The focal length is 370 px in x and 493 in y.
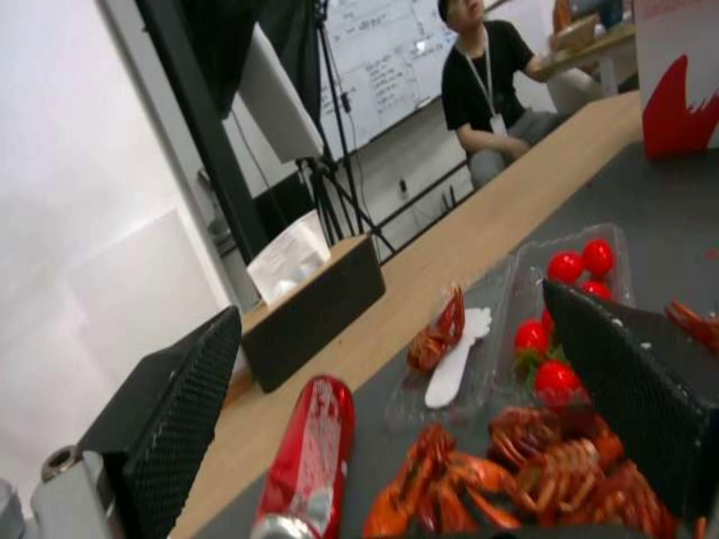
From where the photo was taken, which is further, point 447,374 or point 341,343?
point 341,343

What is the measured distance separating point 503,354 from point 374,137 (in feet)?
7.63

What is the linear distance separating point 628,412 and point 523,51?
215.7 cm

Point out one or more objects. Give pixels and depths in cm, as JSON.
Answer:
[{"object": "red soda can", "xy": [311, 457], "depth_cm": 30.8}]

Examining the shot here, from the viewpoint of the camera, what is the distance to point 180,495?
82 mm

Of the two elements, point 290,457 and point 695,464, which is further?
point 290,457

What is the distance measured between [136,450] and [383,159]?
8.702 feet

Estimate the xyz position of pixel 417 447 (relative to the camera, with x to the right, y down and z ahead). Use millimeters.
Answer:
(47, 103, 287)

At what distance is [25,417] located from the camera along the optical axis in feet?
1.91

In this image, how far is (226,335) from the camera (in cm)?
10.6

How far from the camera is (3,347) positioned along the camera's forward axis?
564 millimetres

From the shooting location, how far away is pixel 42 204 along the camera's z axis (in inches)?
20.75

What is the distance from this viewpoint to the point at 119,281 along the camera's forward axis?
0.56 meters

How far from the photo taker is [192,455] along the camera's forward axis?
87 mm

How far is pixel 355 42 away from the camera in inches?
99.05

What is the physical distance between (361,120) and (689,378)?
2623mm

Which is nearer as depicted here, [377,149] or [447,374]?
[447,374]

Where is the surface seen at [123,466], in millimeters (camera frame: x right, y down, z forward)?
(-45, 28, 69)
